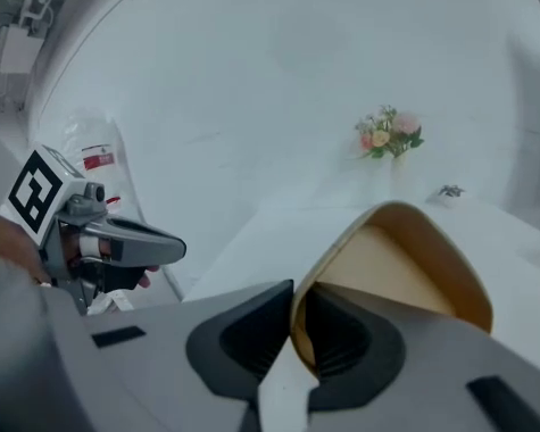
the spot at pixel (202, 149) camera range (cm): 61.0
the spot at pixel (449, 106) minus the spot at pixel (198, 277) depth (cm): -62.0
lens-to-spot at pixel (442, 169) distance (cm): 39.5
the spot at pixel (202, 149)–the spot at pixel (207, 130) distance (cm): 7.4
